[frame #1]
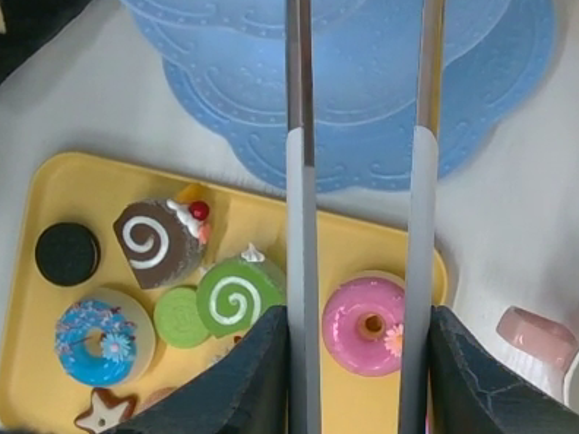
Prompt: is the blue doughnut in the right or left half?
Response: left

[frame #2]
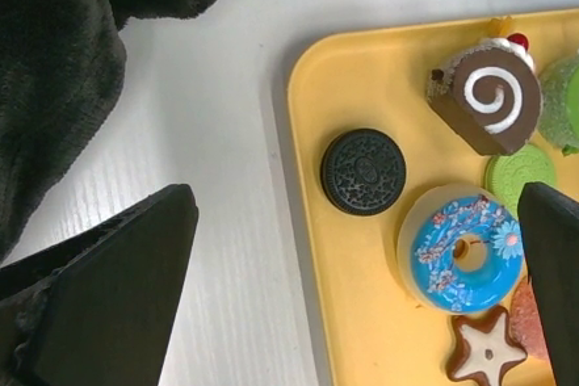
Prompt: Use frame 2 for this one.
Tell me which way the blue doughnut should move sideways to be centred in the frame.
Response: left

